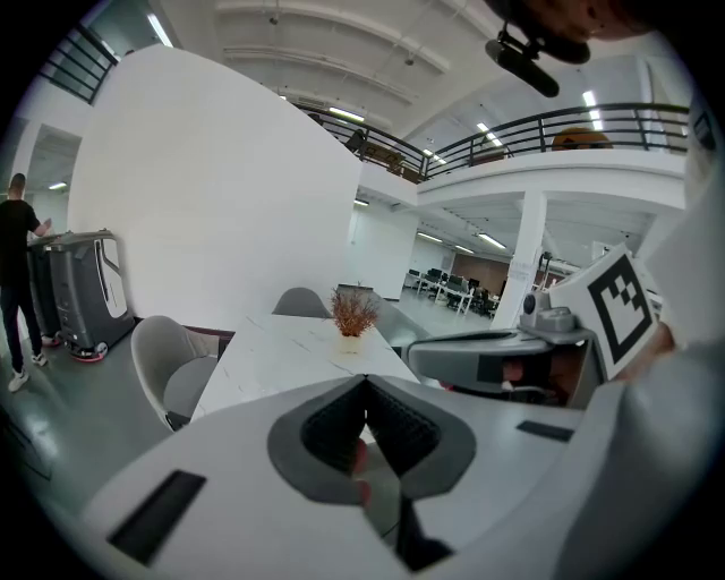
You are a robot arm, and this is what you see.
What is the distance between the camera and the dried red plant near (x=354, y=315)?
63.0 cm

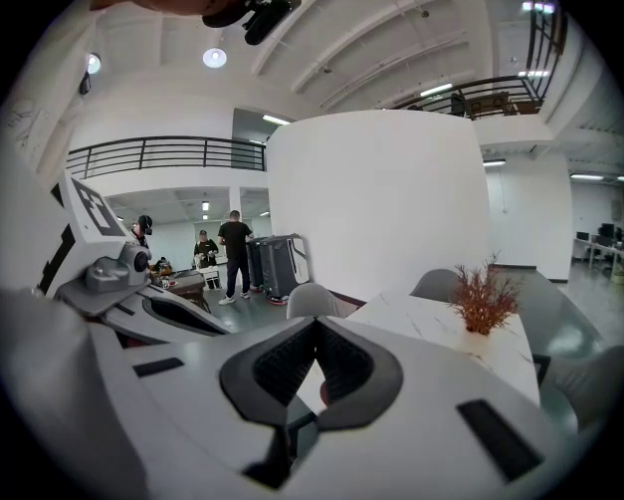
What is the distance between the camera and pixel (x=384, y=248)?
166.1 cm

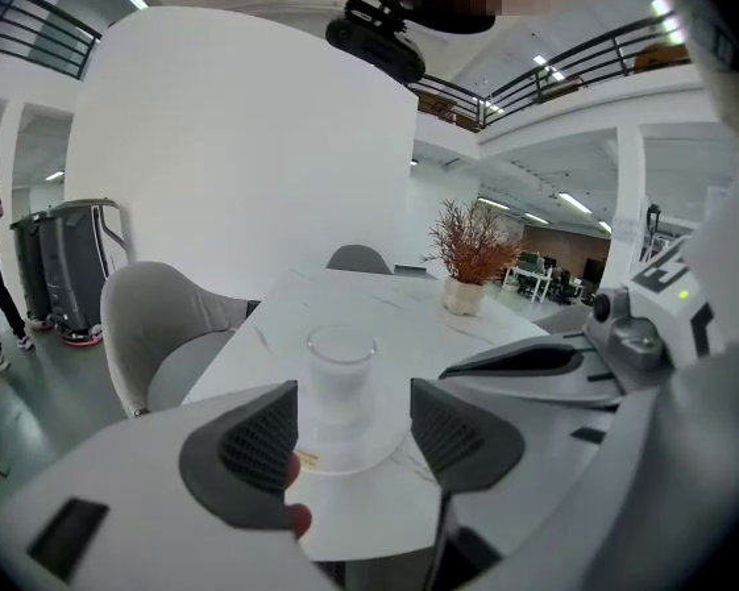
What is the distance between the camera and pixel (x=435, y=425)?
7.5 cm

